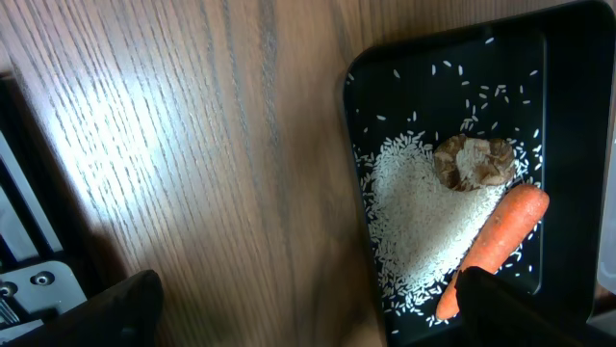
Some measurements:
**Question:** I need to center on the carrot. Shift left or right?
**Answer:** Right.

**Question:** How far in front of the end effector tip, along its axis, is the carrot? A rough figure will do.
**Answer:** Approximately 13 cm.

